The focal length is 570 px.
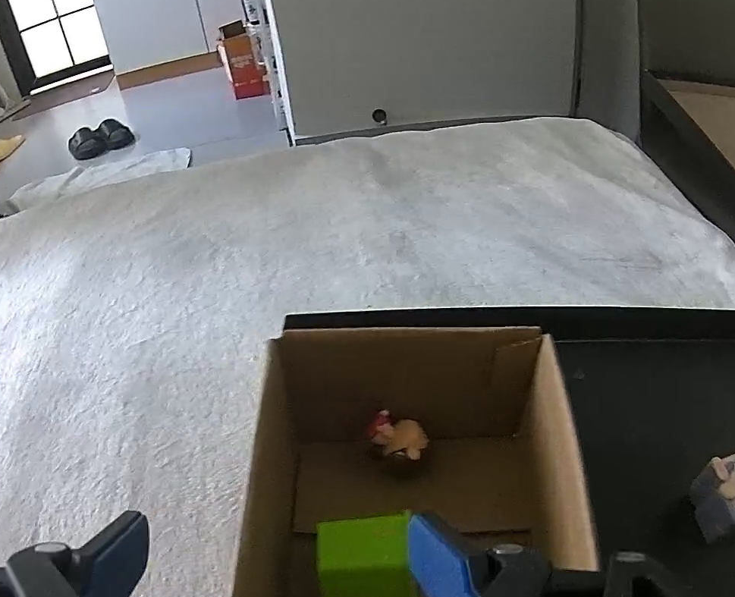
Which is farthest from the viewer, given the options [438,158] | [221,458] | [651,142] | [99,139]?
[99,139]

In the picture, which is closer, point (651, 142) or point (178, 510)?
point (178, 510)

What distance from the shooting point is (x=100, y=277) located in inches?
20.79

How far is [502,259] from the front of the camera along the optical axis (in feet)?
1.652

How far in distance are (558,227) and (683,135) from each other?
0.312 m

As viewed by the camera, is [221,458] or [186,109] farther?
[186,109]

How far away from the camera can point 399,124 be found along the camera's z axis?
5.406 feet

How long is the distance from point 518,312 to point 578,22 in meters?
1.497

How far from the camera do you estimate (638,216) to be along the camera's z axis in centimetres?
54.2

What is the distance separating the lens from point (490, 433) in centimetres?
33.7

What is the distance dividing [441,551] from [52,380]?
40.9 centimetres

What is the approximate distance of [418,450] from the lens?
30.6 cm

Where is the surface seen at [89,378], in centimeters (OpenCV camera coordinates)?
(-22.4, 6.1, 41.4)

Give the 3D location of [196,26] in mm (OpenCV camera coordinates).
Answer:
(-733, -1290, 2325)

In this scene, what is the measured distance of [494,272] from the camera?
49.1 cm

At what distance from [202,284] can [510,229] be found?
0.978 feet

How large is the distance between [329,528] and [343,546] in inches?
0.48

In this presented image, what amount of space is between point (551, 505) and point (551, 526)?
0.011 m

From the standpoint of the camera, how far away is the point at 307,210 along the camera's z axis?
1.931 ft

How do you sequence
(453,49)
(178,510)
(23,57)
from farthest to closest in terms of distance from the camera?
(23,57)
(453,49)
(178,510)

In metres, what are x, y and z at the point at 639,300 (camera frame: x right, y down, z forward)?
(0.240, -0.006, 0.456)

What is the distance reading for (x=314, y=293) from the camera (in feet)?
1.588

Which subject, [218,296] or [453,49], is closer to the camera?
[218,296]
